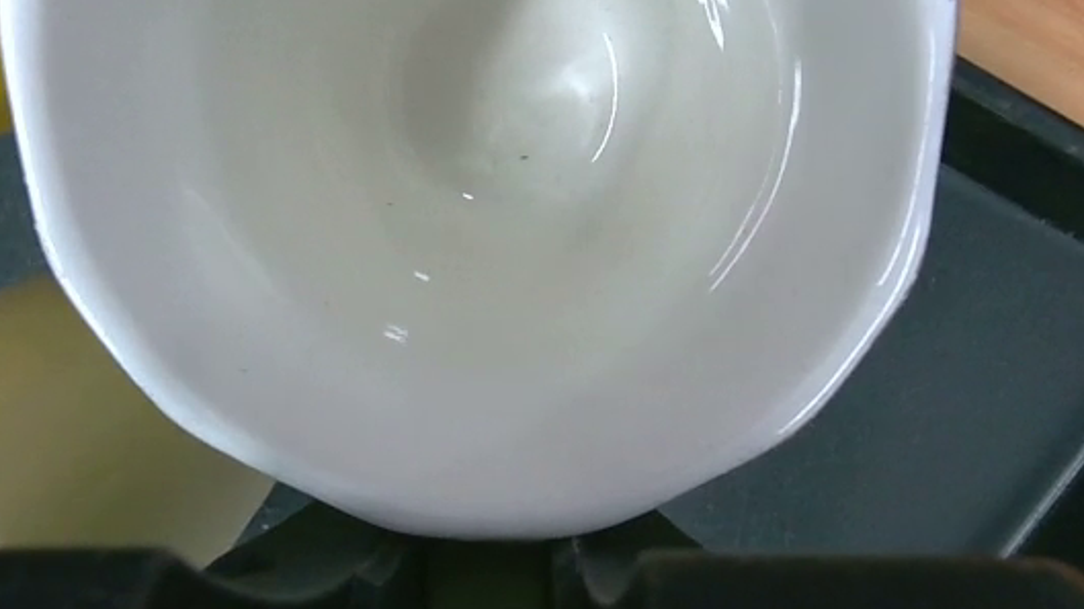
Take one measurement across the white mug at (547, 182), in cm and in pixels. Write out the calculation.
Physical span ≈ 8.5 cm
Edges: (29, 182), (933, 182)
Span in pixels = 933 - 29 = 904 px
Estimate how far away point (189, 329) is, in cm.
8.0
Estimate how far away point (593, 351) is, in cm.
8.8
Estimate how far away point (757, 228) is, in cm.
8.4
